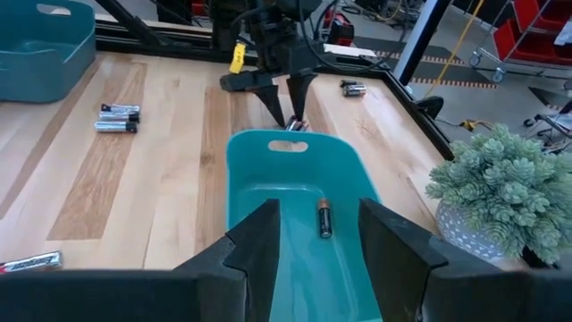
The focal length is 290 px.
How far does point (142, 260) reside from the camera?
27.3 cm

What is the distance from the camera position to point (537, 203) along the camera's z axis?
0.863 ft

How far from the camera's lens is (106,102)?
1.414 feet

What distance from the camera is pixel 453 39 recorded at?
148.70 inches

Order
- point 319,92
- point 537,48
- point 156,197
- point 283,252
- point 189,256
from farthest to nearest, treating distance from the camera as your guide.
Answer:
1. point 537,48
2. point 319,92
3. point 156,197
4. point 283,252
5. point 189,256

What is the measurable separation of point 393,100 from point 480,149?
33.2cm

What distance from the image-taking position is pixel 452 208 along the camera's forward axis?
331 mm

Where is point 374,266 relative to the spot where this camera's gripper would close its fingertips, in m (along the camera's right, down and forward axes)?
(0.015, 0.013, -0.022)

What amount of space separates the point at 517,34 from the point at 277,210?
13.730 ft

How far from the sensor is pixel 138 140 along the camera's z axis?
38.7 cm

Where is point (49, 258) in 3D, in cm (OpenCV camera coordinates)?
(-20.8, 8.2, 24.8)

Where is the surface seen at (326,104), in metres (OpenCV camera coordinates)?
(0.071, -0.111, 0.555)

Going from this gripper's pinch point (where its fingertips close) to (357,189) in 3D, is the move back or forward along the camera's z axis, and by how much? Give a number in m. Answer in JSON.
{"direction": "forward", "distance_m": 0.205}

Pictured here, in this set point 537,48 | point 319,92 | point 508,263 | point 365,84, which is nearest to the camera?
point 508,263

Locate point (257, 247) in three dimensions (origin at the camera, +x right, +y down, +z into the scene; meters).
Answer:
(-0.008, 0.020, 0.070)

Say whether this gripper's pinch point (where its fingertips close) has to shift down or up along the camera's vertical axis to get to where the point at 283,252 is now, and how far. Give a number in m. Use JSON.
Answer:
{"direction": "down", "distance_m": 0.077}

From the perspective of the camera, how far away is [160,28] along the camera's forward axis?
62.2 centimetres

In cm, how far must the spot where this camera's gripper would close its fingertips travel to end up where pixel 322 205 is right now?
24.3

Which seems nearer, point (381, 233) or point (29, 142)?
point (381, 233)

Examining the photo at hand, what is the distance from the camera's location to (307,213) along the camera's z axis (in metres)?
0.35

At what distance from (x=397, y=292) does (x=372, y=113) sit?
1.722 feet

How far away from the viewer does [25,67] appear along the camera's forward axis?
0.35 meters

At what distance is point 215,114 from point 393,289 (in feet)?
1.41

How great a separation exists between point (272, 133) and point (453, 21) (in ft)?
17.61

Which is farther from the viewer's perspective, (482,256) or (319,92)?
(319,92)

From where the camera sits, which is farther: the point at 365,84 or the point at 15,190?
the point at 365,84

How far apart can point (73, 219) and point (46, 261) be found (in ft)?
0.17
